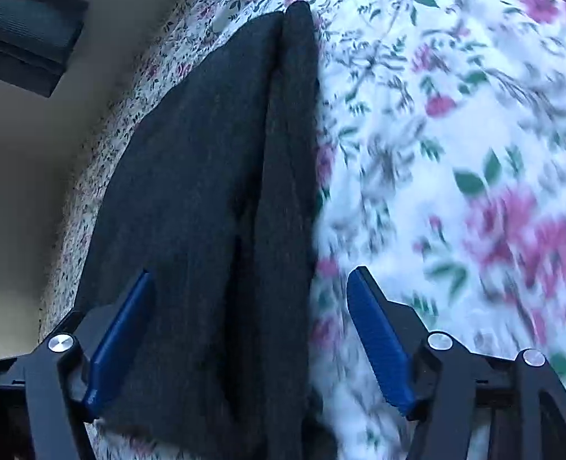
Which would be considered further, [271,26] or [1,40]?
[1,40]

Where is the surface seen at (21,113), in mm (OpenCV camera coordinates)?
(-885, -376, 894)

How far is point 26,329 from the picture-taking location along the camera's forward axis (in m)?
1.019

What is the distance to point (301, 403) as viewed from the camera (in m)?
0.117

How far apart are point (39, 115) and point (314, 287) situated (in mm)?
1182

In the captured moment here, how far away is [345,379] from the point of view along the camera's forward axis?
13.1 centimetres

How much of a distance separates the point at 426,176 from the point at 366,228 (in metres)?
0.034

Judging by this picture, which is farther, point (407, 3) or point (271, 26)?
point (271, 26)

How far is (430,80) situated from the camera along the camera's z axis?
0.141 metres

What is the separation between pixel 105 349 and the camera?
0.077m

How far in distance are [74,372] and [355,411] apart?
101 mm

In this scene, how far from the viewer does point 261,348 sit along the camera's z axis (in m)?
0.136

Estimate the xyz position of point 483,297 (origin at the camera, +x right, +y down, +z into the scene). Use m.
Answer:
(0.067, 0.024, 0.101)

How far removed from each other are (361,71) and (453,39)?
0.192 ft

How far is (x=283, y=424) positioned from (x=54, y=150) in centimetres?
134.2

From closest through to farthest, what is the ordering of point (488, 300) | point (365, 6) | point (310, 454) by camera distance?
point (488, 300) < point (310, 454) < point (365, 6)

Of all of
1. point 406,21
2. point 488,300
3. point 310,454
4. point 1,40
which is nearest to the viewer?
point 488,300

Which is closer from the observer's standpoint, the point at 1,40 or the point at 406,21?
the point at 406,21

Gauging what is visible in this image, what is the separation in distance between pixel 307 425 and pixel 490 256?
99 millimetres

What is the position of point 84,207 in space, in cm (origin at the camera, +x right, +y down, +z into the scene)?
(-38.5, -3.6, 60.1)

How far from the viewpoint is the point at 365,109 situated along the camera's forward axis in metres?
0.168

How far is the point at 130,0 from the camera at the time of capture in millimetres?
600

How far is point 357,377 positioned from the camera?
0.127 m
